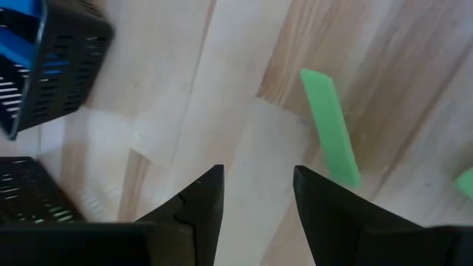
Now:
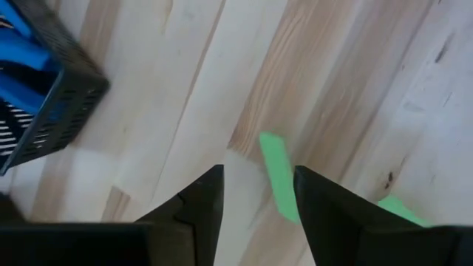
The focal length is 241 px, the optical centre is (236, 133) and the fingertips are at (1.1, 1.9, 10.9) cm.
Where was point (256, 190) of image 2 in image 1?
[295, 146]
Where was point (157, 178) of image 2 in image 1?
[177, 138]
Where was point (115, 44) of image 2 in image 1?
out of view
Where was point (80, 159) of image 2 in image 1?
[95, 121]
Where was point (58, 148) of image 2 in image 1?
[71, 109]
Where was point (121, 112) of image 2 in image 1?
[130, 64]
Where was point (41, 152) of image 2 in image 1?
[52, 114]
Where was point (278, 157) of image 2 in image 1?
[327, 101]
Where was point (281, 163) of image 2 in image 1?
[332, 109]
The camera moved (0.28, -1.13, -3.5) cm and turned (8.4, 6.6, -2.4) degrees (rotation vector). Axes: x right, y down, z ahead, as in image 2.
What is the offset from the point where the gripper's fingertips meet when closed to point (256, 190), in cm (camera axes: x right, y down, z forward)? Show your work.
Same point in image 1: (295, 146)
Lens distortion: small
With the camera's turn undone = (295, 146) rotated by (-8.4, -6.6, 2.4) degrees = (266, 183)
Shift in x = 266 - 256 = 10 px
Pixels from centre = 266 - 236 = 30 px
Depth = (focal length × move right - pixels from centre × move ahead) / shift = (241 × 0.28 - 30 × (-3.5)) / 10 = (67.48 - (-105)) / 10 = 172.48 / 10 = 17.2 cm
Right of the camera = (x - centre x) × depth / focal length = (256 - 236) × 17.2 / 241 = 1.4 cm
Down from the camera = (y - centre y) × depth / focal length = (190 - 133) × 17.2 / 241 = 4.1 cm
From the fingertips = (right, down, depth) - fingertips = (1.4, 4.1, 17.2) - (1.1, 1.9, 10.9) = (0.3, 2.2, 6.3) cm
Is that point where the fingertips would close? no
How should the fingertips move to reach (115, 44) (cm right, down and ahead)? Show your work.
Same point in image 1: out of view, so can't triangulate
Depth ≈ 20.7 cm
Right of the camera = (x - centre x) × depth / focal length = (115 - 236) × 20.7 / 241 = -10.4 cm
Down from the camera = (y - centre y) × depth / focal length = (44 - 133) × 20.7 / 241 = -7.6 cm
From the fingertips = (right, down, depth) - fingertips = (-10.4, -7.6, 20.7) - (1.1, 1.9, 10.9) = (-11.5, -9.5, 9.8) cm
Is that point where the fingertips would close? no
